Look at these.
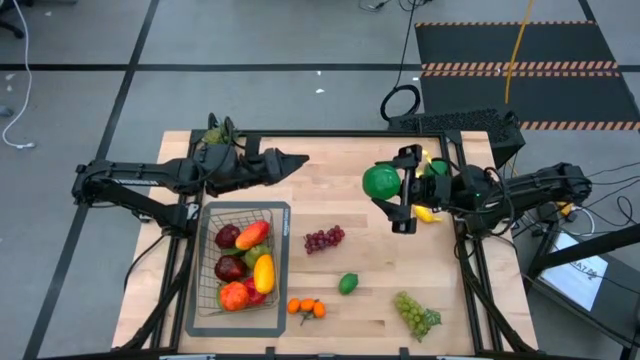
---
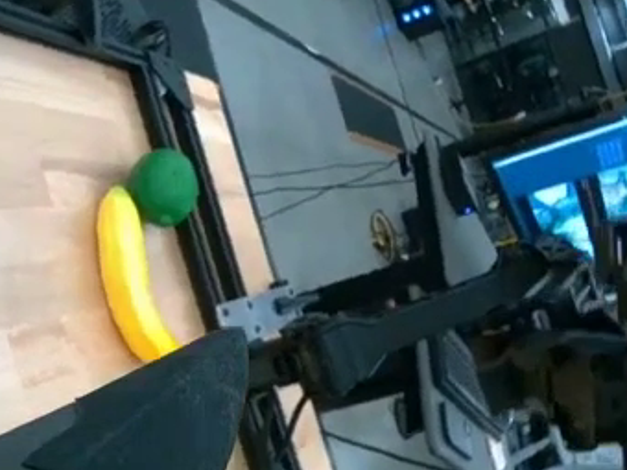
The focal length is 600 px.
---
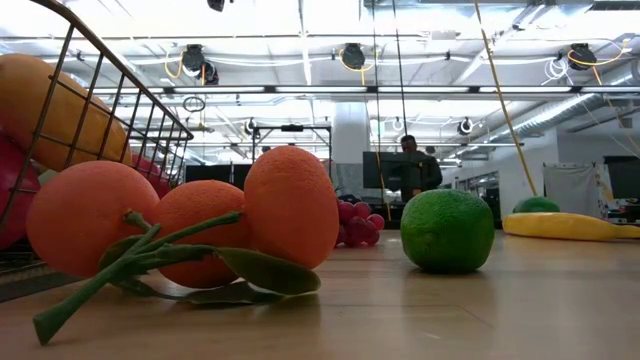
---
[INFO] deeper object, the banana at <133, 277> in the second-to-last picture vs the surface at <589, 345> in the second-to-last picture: banana at <133, 277> in the second-to-last picture
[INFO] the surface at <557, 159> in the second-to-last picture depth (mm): 1224
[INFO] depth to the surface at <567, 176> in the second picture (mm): 1258
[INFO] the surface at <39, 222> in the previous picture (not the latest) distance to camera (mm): 532
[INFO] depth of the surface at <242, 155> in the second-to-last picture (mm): 2592
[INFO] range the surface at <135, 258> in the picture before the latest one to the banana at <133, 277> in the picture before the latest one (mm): 18
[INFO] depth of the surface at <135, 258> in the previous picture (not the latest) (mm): 571
